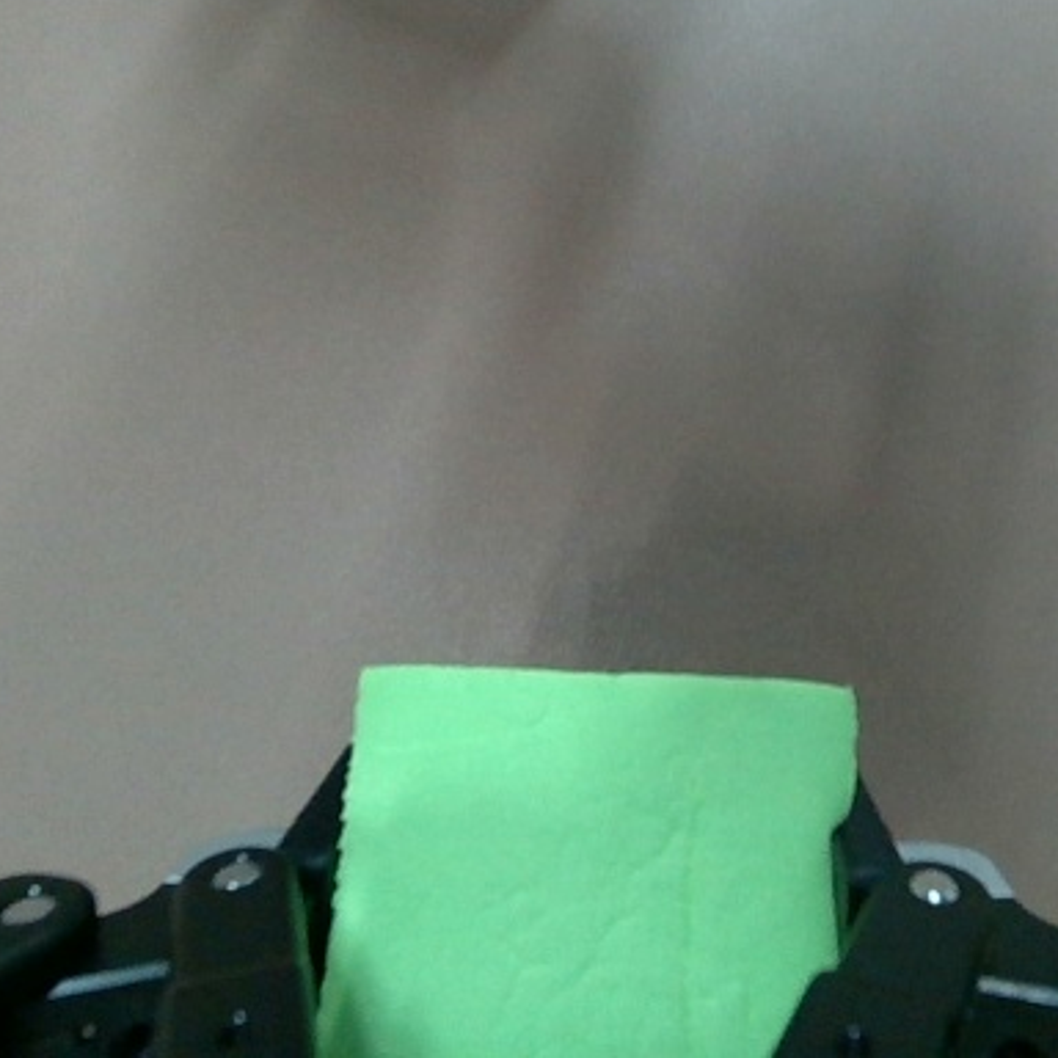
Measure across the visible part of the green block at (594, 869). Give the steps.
True size ≈ 5.5 cm
Opposite edges: (342, 860), (832, 878)
Size in the image = √((832 - 342)² + (878 - 860)²) = 490 px
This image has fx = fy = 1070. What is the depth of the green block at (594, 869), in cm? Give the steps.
Distance = focal length · true size / size in the image = 1070 · 5.5 / 490 = 12.0 cm
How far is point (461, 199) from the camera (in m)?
0.286
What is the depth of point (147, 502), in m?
0.251
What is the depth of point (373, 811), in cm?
12.1
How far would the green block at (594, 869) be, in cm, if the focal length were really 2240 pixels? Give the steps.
Distance = focal length · true size / size in the image = 2240 · 5.5 / 490 = 25.1 cm
